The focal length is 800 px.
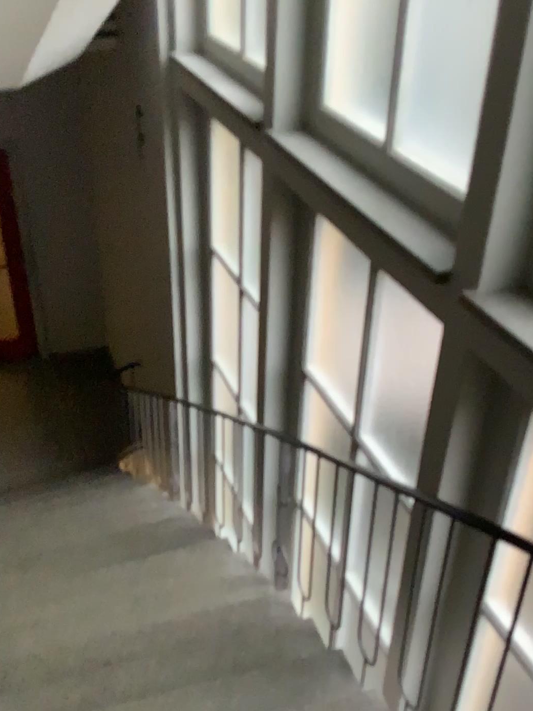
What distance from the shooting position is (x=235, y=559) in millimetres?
4420

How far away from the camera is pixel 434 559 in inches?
102

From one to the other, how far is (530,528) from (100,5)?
10.7 feet

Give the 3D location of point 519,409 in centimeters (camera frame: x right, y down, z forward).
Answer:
(76, 16, 240)

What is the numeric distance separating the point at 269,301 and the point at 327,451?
0.91 metres

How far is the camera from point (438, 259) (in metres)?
2.50

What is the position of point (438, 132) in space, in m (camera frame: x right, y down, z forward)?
(0.54, -0.70, 2.56)

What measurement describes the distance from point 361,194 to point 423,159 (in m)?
0.31

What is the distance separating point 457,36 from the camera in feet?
7.60

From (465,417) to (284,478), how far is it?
1.47 meters

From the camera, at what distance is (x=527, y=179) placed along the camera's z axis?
2152mm

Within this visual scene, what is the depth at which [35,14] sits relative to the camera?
13.0 ft

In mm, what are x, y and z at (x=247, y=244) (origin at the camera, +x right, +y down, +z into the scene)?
(-113, -640, 4691)

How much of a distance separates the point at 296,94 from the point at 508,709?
256cm

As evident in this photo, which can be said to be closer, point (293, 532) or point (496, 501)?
point (496, 501)

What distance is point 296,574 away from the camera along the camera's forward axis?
3599mm

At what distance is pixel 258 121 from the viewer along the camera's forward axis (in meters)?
3.93

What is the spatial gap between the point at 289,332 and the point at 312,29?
1.42 m

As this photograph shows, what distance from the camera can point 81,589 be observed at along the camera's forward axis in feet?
13.8
